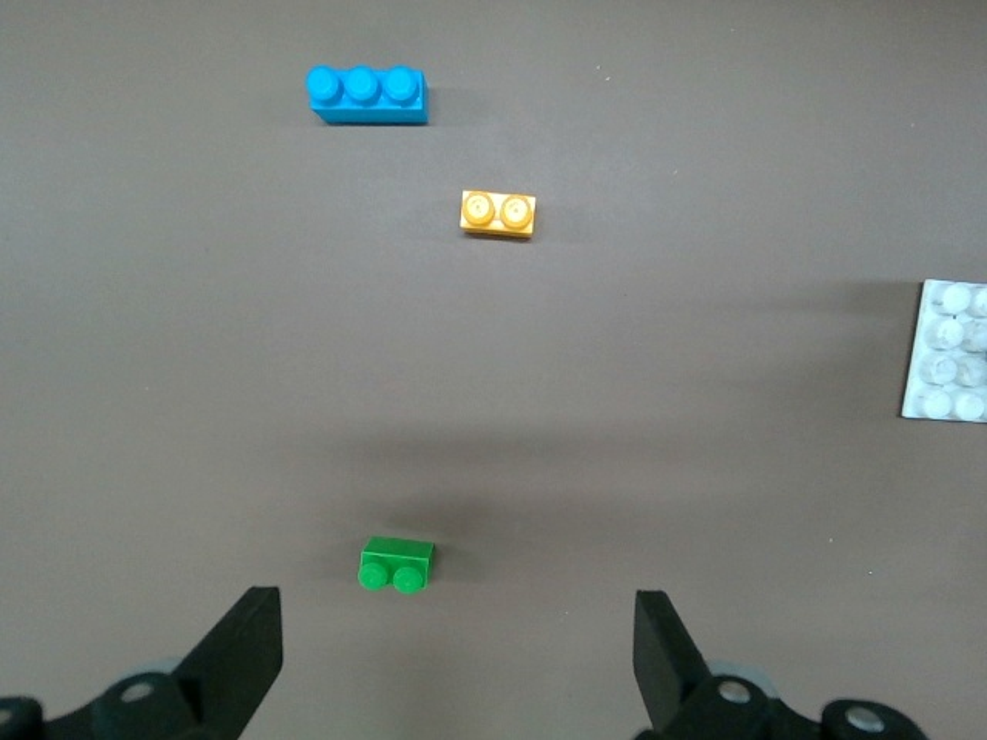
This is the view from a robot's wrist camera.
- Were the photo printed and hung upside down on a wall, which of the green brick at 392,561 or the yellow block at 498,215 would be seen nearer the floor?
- The yellow block
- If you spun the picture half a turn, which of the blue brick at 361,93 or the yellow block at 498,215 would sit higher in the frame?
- The yellow block
